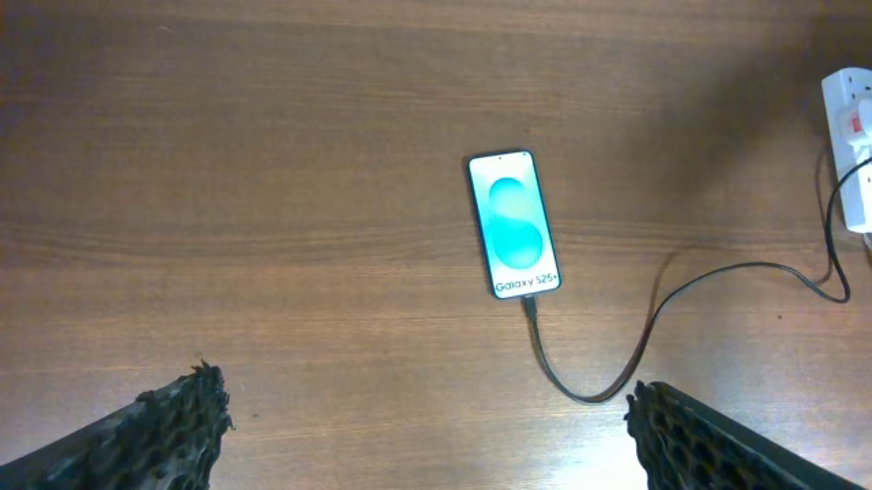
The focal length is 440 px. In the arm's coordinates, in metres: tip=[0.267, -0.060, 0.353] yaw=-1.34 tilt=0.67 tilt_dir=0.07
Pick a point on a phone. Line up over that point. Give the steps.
Phone: pixel (504, 178)
Going straight down, the gripper lands at: (391, 350)
Error right in the image: about 0.121 m
Error up in the image: about 0.185 m
Image right, in the arm's axes = (cos(yaw), sin(yaw)) = (cos(-1.34), sin(-1.34)) = (0.229, -0.973)
Image up, in the arm's axes = (-sin(yaw), cos(yaw)) = (0.973, 0.229)
Move = error right * image right + error up * image up = 0.121 * (0.229, -0.973) + 0.185 * (0.973, 0.229) = (0.208, -0.075) m
Goal = tip + move = (0.267, -0.060) + (0.208, -0.075) = (0.475, -0.135) m
Length of the move = sqrt(0.208^2 + (-0.075)^2) = 0.221 m
Already lined up (within 0.02 m)? 0.221 >= 0.02, so no
